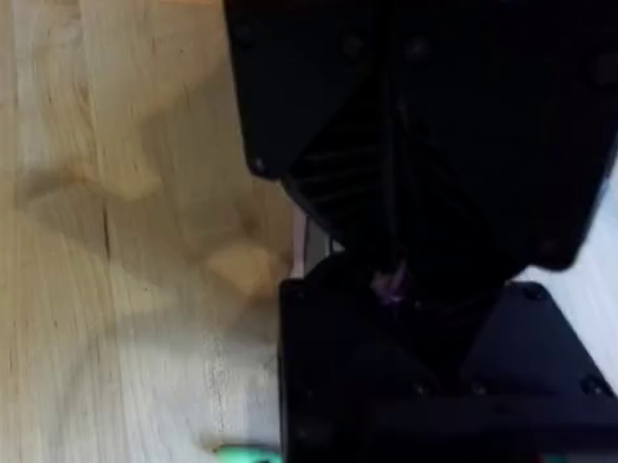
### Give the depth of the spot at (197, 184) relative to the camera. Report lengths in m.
0.278

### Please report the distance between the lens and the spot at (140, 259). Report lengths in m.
0.265

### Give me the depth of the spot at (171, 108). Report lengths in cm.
29.0

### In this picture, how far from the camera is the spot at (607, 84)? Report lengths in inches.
3.7

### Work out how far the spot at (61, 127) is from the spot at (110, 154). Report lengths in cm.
3.8

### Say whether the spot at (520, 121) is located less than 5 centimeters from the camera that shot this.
No.

